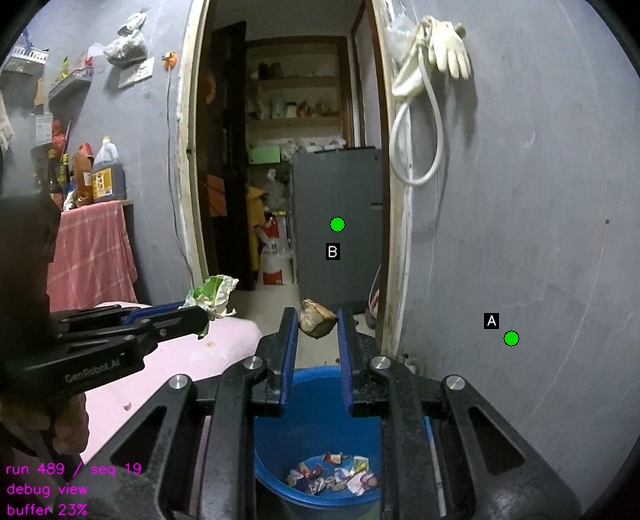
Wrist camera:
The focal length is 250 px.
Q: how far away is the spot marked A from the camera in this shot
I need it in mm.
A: 390 mm
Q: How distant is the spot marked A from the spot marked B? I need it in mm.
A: 876 mm
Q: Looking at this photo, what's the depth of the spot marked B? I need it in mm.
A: 1133 mm
